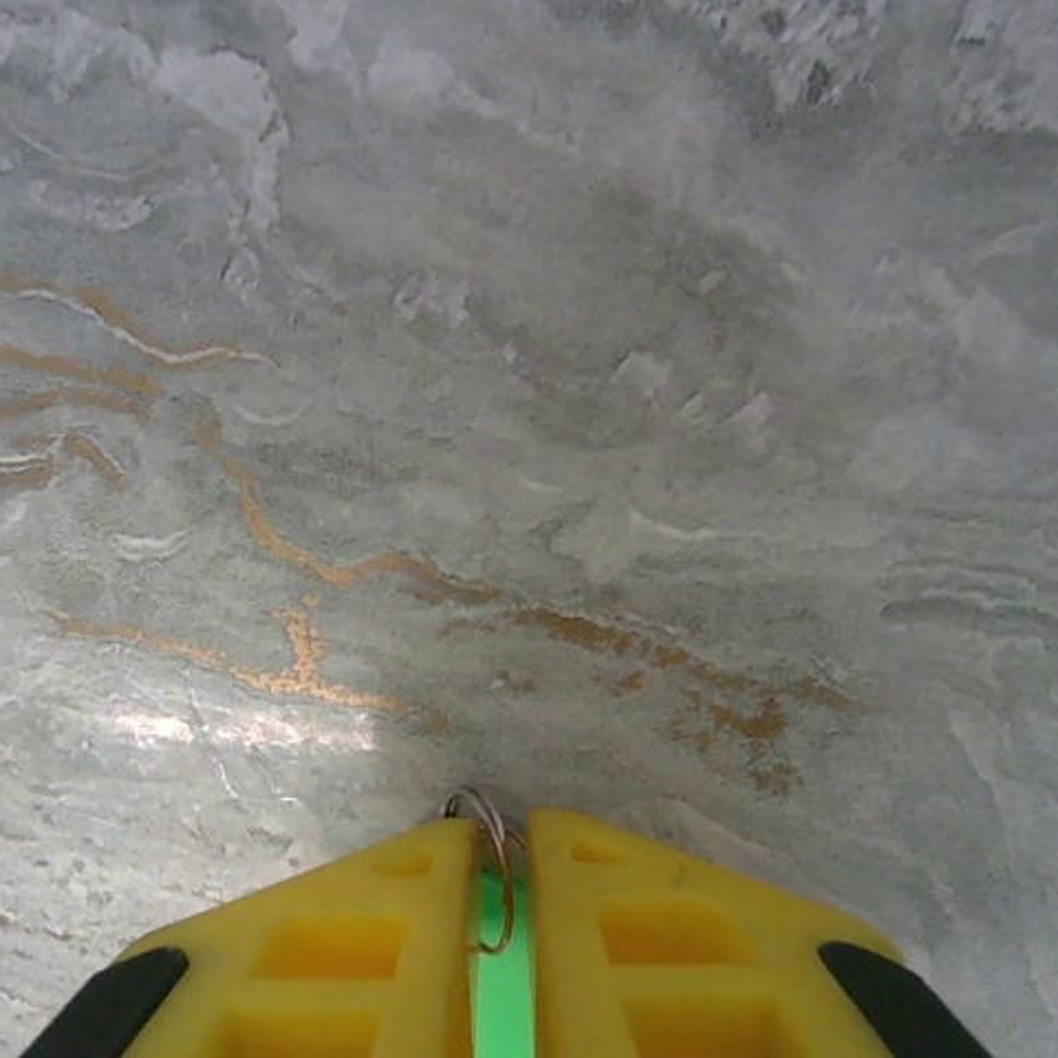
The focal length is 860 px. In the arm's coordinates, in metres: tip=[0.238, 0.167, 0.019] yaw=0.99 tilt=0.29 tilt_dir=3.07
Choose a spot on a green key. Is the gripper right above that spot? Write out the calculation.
Green key: at (497, 970)
Going straight down, the gripper lands at: (510, 831)
Offset right in the image ~ -0.002 m
Offset up in the image ~ -0.021 m
Image right, in the arm's axes = (cos(yaw), sin(yaw)) = (cos(0.99), sin(0.99)) = (0.549, 0.836)
Image up, in the arm's axes = (-sin(yaw), cos(yaw)) = (-0.836, 0.549)
Move = offset right * image right + offset up * image up = -0.002 * (0.549, 0.836) + (-0.021) * (-0.836, 0.549) = (0.016, -0.013) m
Target = tip + move = (0.238, 0.167) + (0.016, -0.013) = (0.254, 0.154) m
Length of the move = sqrt(0.016**2 + (-0.013)**2) = 0.021 m
Lined up (within 0.02 m)? 0.021 >= 0.02, so no
